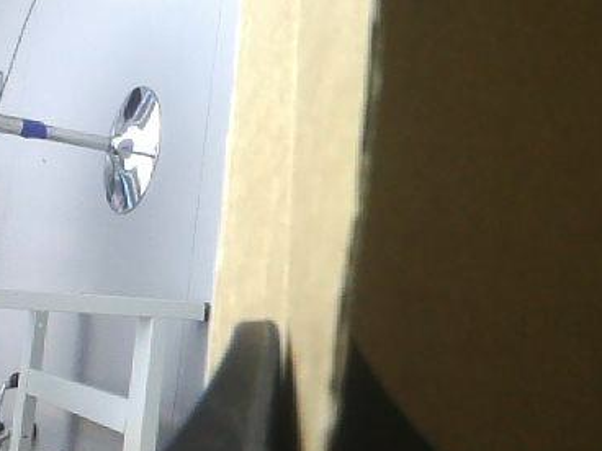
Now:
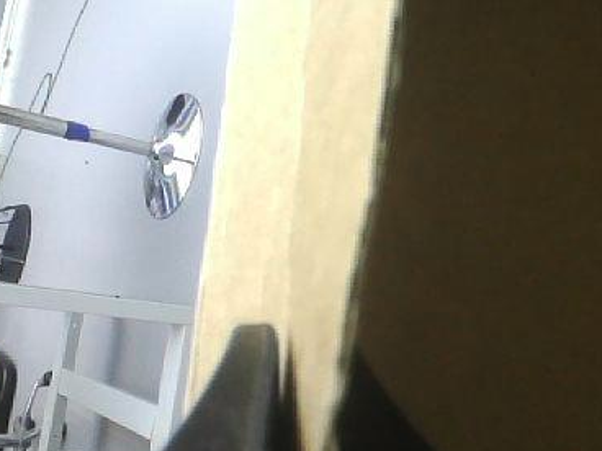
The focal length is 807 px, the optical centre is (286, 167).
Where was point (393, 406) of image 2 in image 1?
on the gripper
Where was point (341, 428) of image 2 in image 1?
on the gripper
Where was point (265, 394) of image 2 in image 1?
on the gripper
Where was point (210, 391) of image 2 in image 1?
on the gripper
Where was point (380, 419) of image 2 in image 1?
on the gripper
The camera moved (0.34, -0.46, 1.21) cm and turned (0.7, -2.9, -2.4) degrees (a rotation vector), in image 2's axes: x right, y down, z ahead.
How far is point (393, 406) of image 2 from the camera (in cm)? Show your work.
In image 1: it moves with the camera, so can't triangulate
Estimated depth ≈ 9.1 cm
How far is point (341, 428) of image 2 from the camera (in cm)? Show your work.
In image 1: it moves with the camera, so can't triangulate
Estimated depth ≈ 8.6 cm
